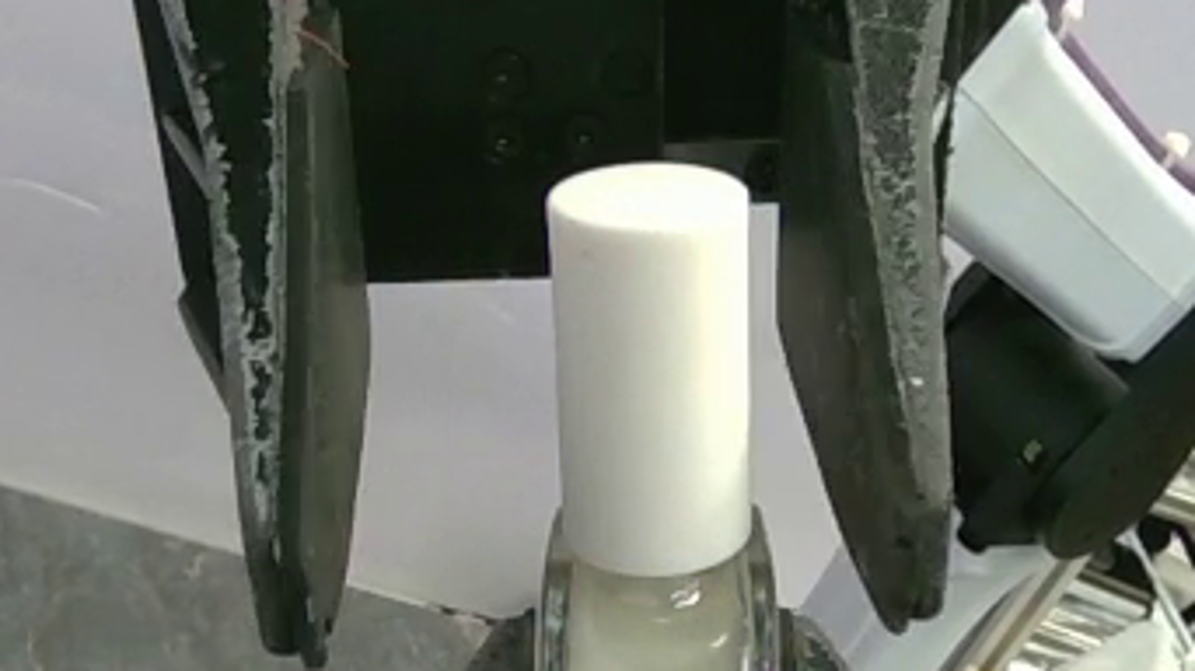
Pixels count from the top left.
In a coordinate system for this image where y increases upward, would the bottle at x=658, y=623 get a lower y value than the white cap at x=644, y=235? yes
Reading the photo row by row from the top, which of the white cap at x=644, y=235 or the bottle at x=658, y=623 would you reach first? the white cap
